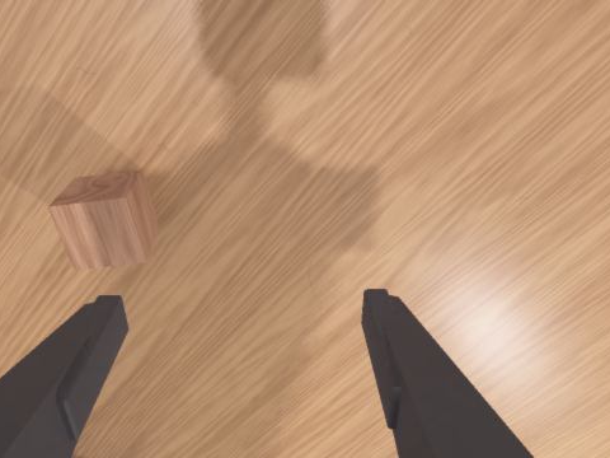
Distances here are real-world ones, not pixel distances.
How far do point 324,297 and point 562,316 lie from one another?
17.3 centimetres

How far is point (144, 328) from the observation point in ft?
0.940

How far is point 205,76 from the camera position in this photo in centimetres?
21.6

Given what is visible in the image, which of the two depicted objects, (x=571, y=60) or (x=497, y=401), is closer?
(x=571, y=60)

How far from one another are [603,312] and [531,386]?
3.11 inches

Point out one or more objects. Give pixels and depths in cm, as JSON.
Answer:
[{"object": "cube", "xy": [106, 220], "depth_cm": 20.9}]

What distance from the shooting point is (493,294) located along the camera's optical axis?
300 millimetres

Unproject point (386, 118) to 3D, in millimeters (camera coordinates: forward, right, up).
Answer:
(235, 43, 58)

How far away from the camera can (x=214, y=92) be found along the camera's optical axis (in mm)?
220

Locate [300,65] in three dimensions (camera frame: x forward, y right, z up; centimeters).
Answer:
(21.8, -0.2, 8.0)

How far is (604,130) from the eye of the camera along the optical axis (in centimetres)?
25.0

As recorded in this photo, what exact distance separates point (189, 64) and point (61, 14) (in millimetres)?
59

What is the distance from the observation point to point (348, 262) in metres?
0.277

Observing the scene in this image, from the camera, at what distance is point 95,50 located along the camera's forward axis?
8.10 inches

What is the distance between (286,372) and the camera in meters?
0.317

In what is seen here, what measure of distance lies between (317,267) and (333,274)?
0.039ft

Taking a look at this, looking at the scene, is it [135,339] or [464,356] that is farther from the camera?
[464,356]
